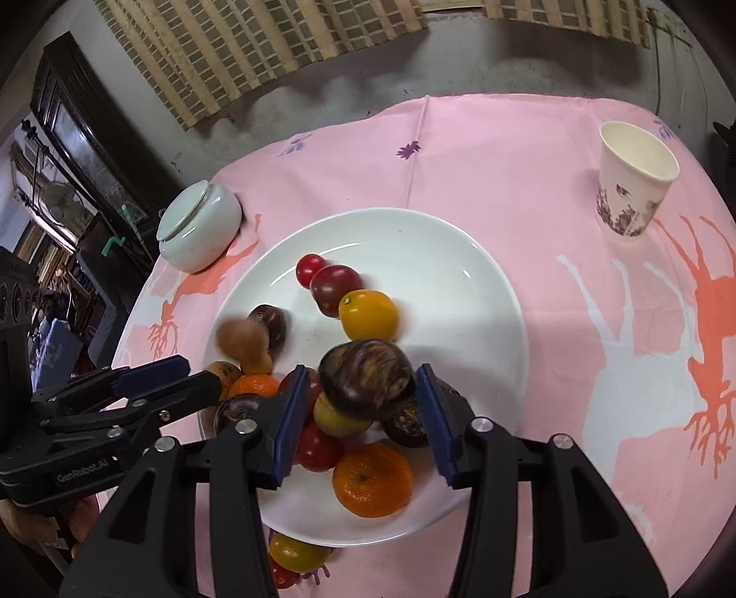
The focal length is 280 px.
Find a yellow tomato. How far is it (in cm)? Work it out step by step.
Position in the image: (366, 312)
Edges: (338, 314), (398, 315)
Size in pixels = sqrt((398 - 338)**2 + (315 - 314)**2) = 60 px
Physical size ~ 3.8 cm
Distance = focal length * physical size / size in pixels = 280 * 3.8 / 60 = 17.7 cm
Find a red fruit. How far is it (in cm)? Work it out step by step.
Position in the image: (313, 262)
Edges: (298, 281), (318, 255)
Size in pixels = sqrt((318 - 298)**2 + (281 - 255)**2) = 33 px
Physical size ~ 2.9 cm
Distance = focal length * physical size / size in pixels = 280 * 2.9 / 33 = 24.6 cm
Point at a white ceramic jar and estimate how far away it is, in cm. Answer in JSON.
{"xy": [200, 223], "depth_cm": 30.6}
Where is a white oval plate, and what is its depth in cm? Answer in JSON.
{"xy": [461, 312], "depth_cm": 18.5}
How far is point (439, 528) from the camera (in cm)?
12.8
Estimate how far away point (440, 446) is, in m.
0.075
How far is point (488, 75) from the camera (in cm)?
55.5
